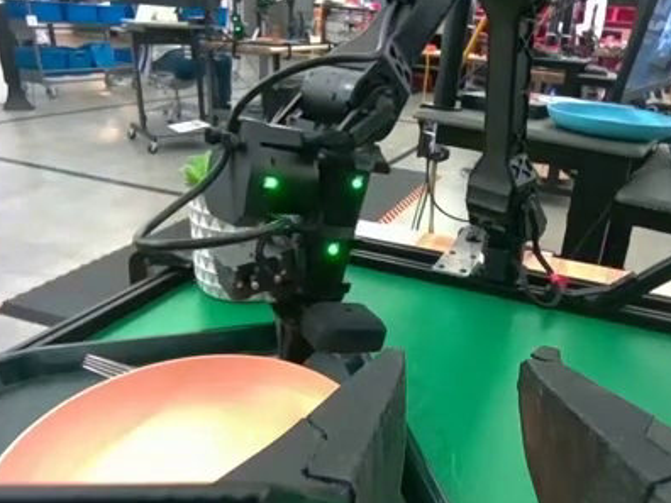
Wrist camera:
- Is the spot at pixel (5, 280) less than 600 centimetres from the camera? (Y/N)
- Y
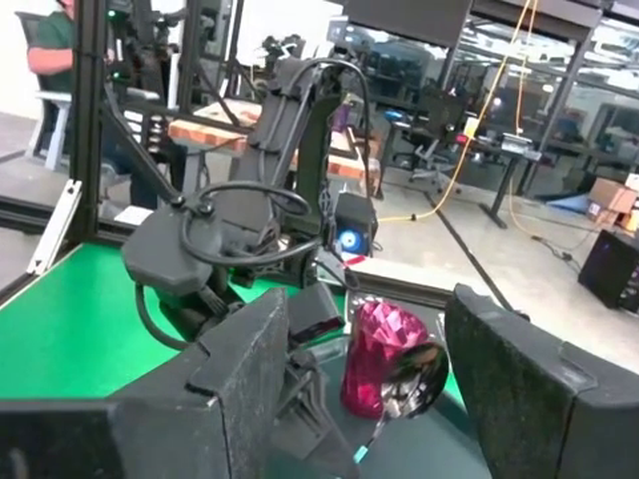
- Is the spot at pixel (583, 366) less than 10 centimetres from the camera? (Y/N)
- Y
